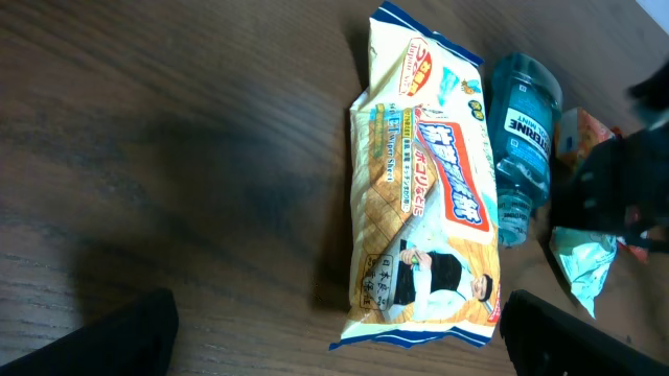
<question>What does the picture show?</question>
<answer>A packaged snack, a blue Listerine bottle and some other wrapped items lie on a dark wooden table, with dark gripper parts at the edges.</answer>
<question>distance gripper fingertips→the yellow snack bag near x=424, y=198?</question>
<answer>Approx. 0.105 m</answer>
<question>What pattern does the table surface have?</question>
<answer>Dark brown wood grain</answer>
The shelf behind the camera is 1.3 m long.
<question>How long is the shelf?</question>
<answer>1.3 m</answer>
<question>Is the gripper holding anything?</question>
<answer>No, the gripper does not appear to be holding anything.</answer>
